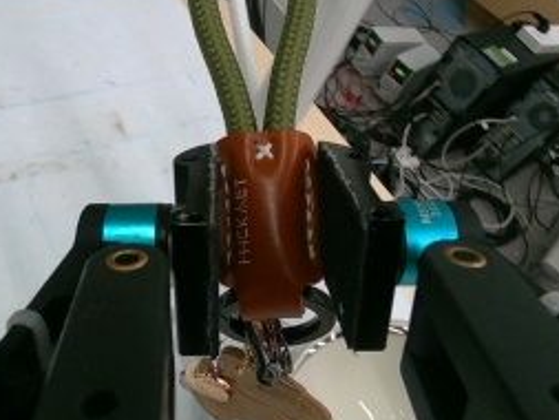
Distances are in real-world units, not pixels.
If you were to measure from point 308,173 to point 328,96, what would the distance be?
157.4cm

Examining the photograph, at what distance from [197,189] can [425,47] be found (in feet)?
5.775

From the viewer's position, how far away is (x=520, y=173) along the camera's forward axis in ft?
5.699

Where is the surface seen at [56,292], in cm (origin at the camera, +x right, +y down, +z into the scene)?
(-3.7, 1.4, 7.6)

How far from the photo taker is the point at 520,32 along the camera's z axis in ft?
4.814

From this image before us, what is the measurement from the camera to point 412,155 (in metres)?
1.554

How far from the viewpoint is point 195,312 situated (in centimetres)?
9.0

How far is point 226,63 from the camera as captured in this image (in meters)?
0.113

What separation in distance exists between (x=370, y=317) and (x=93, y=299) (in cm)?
5.2

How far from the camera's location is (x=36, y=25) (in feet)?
1.239

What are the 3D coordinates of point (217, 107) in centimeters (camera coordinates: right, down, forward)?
(-5.2, -8.6, 39.8)

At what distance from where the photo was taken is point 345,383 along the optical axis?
0.764 feet

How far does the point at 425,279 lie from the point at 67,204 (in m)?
0.268

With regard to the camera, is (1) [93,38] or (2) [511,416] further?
(1) [93,38]

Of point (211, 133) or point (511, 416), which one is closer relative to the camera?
point (511, 416)

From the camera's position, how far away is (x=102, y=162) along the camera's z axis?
323mm

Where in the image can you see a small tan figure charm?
[264, 401]

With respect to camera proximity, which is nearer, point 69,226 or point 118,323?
point 118,323
